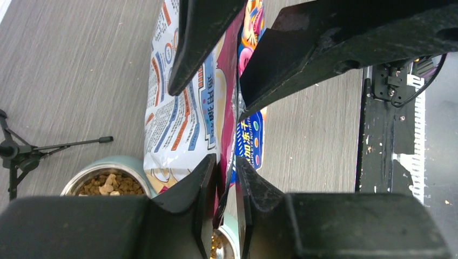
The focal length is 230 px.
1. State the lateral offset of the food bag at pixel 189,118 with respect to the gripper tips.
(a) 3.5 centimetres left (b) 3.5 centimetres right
a
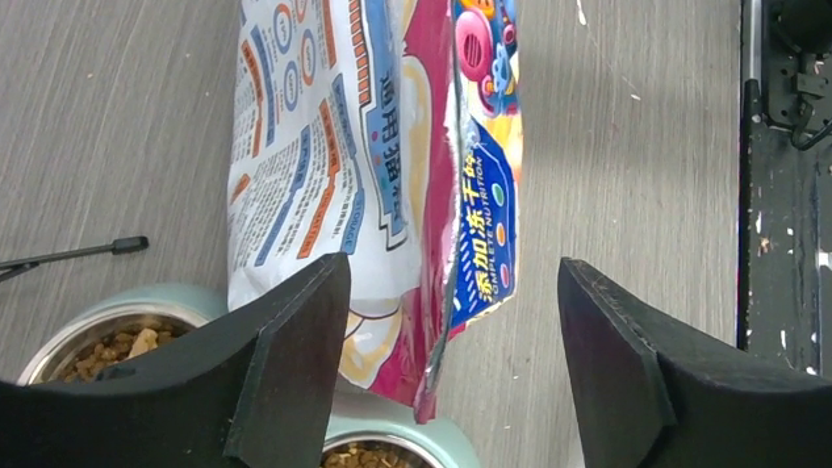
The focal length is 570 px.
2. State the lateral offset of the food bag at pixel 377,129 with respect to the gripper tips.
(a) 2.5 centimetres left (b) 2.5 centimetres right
a
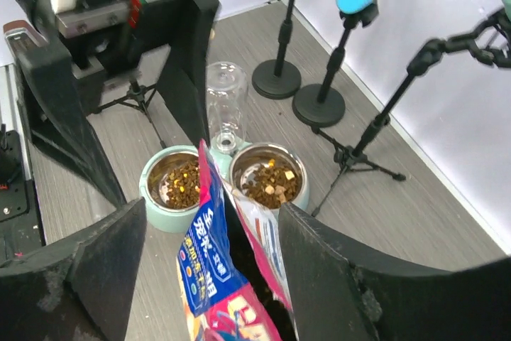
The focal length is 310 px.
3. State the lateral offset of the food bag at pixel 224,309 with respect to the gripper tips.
1.1 centimetres right
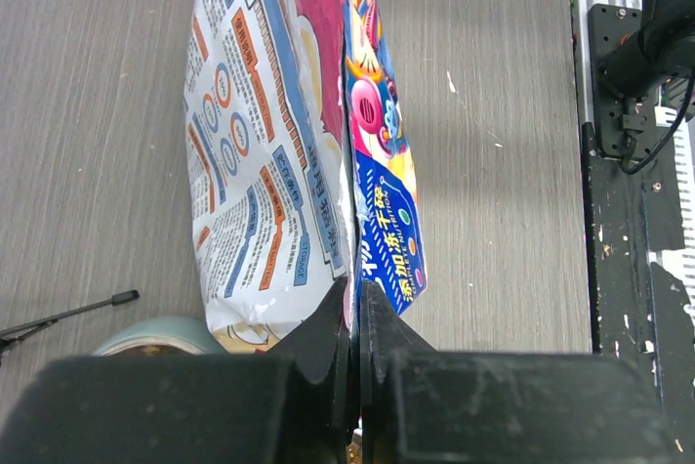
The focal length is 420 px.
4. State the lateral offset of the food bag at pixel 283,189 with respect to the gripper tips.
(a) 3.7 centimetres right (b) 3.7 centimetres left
b
